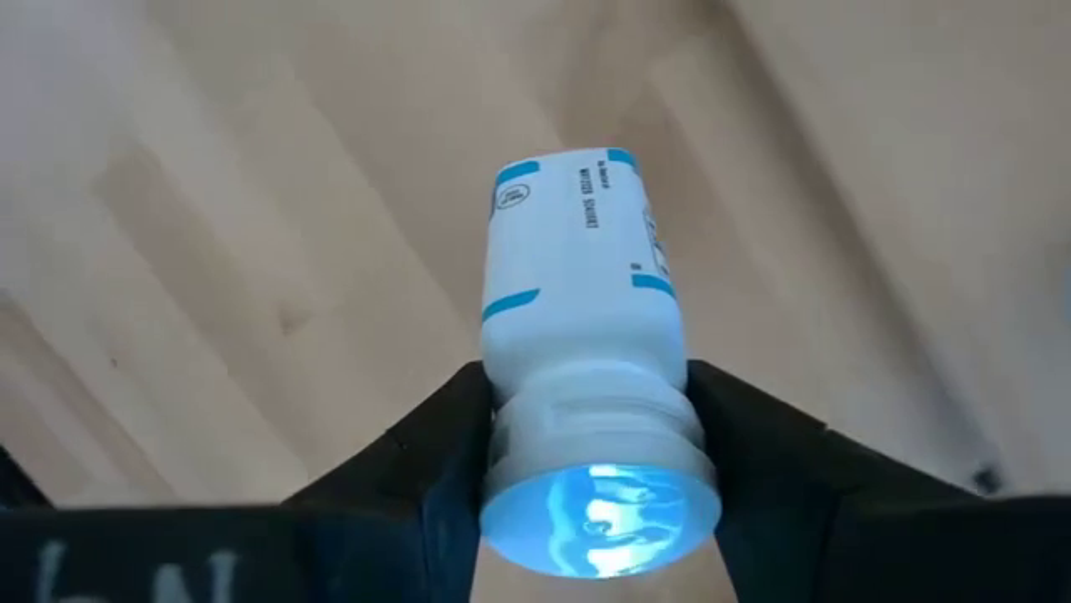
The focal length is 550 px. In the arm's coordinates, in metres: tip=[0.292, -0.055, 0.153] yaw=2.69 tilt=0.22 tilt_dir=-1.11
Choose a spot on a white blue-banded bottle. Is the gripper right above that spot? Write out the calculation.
White blue-banded bottle: at (579, 267)
Going straight down, the gripper lands at: (585, 392)
Offset right in the picture ~ -0.001 m
Offset up in the picture ~ 0.026 m
Picture right, in the arm's axes = (cos(yaw), sin(yaw)) = (cos(2.69), sin(2.69)) = (-0.900, 0.436)
Picture up, in the arm's axes = (-sin(yaw), cos(yaw)) = (-0.436, -0.900)
Move = offset right * picture right + offset up * picture up = -0.001 * (-0.900, 0.436) + 0.026 * (-0.436, -0.900) = (-0.010, -0.024) m
Target = tip + move = (0.292, -0.055) + (-0.010, -0.024) = (0.282, -0.079) m
Length of the move = sqrt((-0.010)**2 + (-0.024)**2) = 0.026 m
Lined up (within 0.02 m)? 0.026 >= 0.02, so no
